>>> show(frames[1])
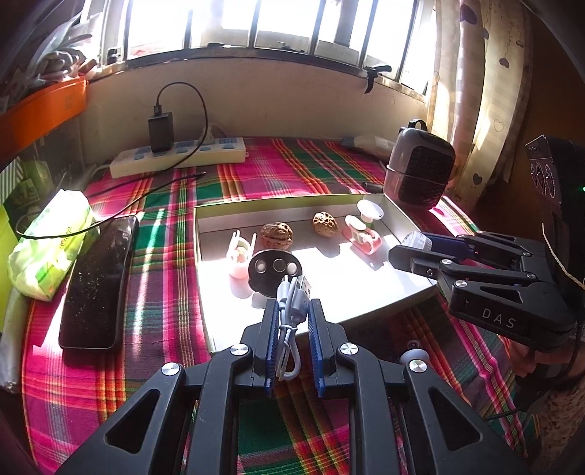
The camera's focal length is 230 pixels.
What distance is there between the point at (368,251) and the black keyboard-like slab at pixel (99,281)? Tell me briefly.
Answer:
~0.282 meters
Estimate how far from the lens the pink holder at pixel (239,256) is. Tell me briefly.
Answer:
It's roughly 0.197 meters from the lens.
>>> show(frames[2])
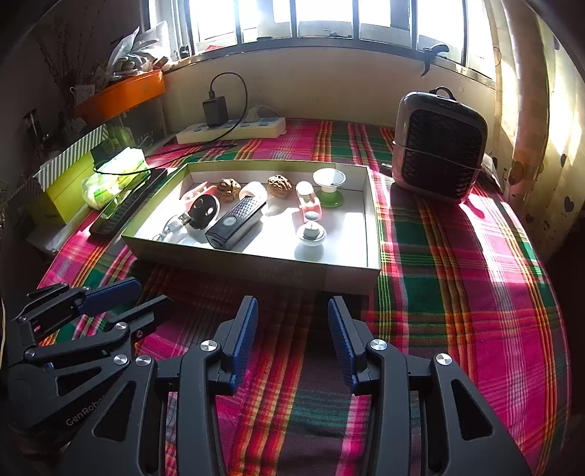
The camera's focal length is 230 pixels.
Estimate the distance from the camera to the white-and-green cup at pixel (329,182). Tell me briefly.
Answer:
It's about 0.223 meters away.
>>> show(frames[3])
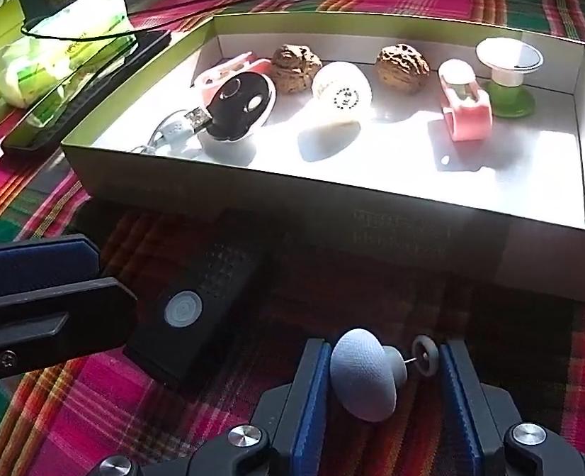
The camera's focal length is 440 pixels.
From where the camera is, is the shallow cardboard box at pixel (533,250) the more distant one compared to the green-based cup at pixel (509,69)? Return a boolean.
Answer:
False
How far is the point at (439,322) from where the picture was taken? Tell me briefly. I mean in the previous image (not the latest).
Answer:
Close to 0.146 meters.
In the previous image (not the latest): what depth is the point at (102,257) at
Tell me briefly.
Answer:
0.217 meters or so.
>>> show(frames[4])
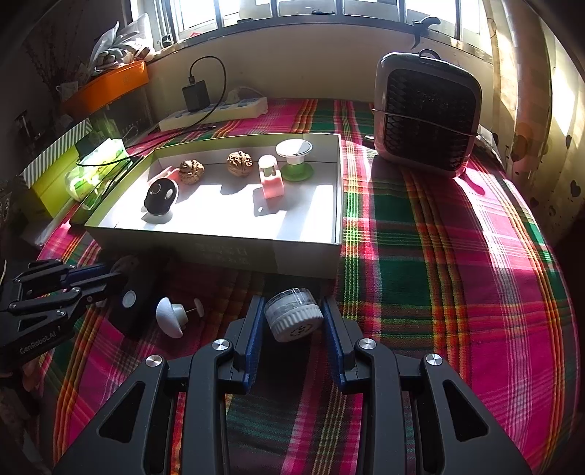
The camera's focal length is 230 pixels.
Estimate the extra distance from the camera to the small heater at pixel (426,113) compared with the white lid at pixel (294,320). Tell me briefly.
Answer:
About 0.065 meters.
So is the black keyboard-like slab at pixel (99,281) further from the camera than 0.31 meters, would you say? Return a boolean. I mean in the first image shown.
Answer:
False
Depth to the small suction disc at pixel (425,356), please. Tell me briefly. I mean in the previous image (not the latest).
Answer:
0.115 meters from the camera.
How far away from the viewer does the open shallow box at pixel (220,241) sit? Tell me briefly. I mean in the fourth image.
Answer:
Depth: 0.131 meters.
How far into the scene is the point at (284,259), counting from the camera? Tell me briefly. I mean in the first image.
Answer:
0.194 meters, roughly.
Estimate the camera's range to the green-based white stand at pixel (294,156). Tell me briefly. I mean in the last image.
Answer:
Looks like 0.188 meters.
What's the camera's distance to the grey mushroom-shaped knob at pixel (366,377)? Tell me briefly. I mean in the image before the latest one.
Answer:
It's 0.103 meters away.
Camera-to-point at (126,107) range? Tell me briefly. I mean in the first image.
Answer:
Roughly 0.306 meters from the viewpoint.
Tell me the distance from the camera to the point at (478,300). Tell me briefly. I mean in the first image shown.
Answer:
Depth: 0.082 meters.
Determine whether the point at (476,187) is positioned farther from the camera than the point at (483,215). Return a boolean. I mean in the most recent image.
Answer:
True
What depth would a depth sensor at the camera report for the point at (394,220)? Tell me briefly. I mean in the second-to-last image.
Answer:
0.137 meters from the camera.
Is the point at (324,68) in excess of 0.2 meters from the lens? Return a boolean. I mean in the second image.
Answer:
True
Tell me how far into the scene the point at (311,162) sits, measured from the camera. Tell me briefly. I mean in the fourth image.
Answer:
Roughly 0.233 meters from the viewpoint.
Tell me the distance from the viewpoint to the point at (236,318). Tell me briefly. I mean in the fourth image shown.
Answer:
The depth is 0.132 meters.
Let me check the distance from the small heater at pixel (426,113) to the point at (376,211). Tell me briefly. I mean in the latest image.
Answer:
Around 0.117 meters.
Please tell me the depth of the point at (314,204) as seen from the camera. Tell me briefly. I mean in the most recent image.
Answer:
Roughly 0.191 meters from the viewpoint.
